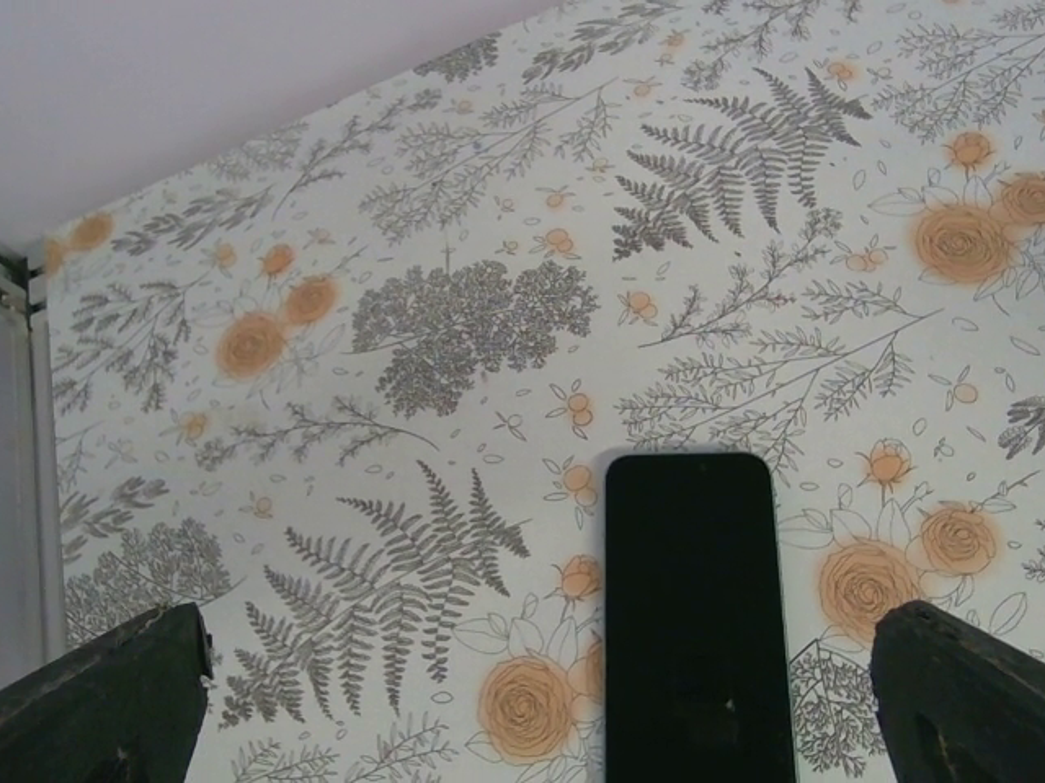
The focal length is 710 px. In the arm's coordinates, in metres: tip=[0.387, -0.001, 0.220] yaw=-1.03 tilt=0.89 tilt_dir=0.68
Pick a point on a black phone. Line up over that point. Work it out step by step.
Black phone: pixel (696, 692)
Going straight down, the gripper lands at: (633, 695)
Gap right in the image: about 0.024 m
Gap up in the image: about 0.001 m
Image right, in the arm's axes = (cos(yaw), sin(yaw)) = (cos(-1.03), sin(-1.03)) = (0.515, -0.857)
Image up, in the arm's axes = (-sin(yaw), cos(yaw)) = (0.857, 0.515)
Move = gap right * image right + gap up * image up = 0.024 * (0.515, -0.857) + 0.001 * (0.857, 0.515) = (0.013, -0.020) m
New position = tip + move = (0.387, -0.001) + (0.013, -0.020) = (0.400, -0.021) m
Distance to move = sqrt(0.013^2 + (-0.020)^2) = 0.024 m
Already lined up (within 0.02 m)? 0.024 >= 0.02, so no
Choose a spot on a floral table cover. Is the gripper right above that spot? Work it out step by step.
Floral table cover: pixel (802, 232)
Going straight down, the gripper lands at: (633, 695)
Gap right in the image: about 0.098 m
Gap up in the image: about 0.210 m
Image right, in the arm's axes = (cos(yaw), sin(yaw)) = (cos(-1.03), sin(-1.03)) = (0.515, -0.857)
Image up, in the arm's axes = (-sin(yaw), cos(yaw)) = (0.857, 0.515)
Move = gap right * image right + gap up * image up = 0.098 * (0.515, -0.857) + 0.210 * (0.857, 0.515) = (0.230, 0.024) m
New position = tip + move = (0.387, -0.001) + (0.230, 0.024) = (0.617, 0.023) m
Distance to move = sqrt(0.230^2 + 0.024^2) = 0.231 m
Lined up (within 0.02 m)? 0.231 >= 0.02, so no
